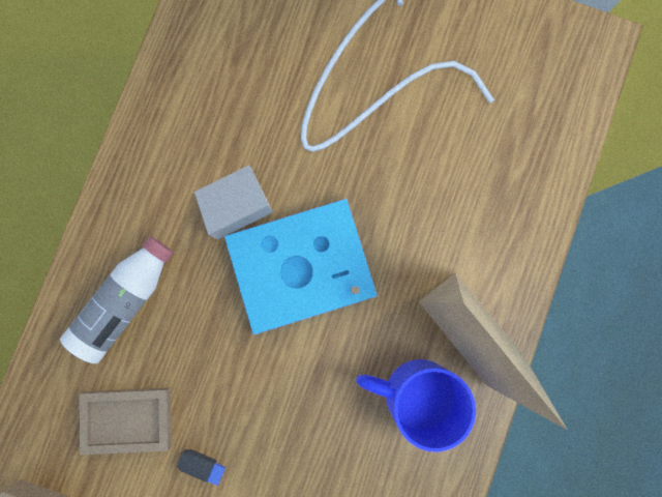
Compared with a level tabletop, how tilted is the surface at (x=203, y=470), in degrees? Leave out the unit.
1
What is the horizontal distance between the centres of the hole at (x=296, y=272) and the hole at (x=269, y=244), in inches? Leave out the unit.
1.6
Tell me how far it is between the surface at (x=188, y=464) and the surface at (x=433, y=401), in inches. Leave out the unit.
10.4
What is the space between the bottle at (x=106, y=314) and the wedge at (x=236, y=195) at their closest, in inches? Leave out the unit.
1.8
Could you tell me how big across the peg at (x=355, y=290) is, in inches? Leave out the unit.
0.3
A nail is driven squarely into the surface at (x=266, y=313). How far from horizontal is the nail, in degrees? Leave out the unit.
90
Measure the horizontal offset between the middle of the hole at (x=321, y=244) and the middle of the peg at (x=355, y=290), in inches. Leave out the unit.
2.3
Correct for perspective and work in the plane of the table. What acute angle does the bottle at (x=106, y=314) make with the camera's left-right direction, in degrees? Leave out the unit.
53
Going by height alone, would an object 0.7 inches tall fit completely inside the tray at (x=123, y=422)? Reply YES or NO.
NO
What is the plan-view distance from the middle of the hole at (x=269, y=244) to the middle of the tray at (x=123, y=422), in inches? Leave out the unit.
9.4
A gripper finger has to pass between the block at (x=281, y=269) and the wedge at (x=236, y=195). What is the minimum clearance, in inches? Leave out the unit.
0.2
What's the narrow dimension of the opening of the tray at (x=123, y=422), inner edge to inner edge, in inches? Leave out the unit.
1.8
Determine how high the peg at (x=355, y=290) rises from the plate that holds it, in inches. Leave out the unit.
0.5
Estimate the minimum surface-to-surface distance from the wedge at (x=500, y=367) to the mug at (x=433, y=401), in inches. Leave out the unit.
0.9
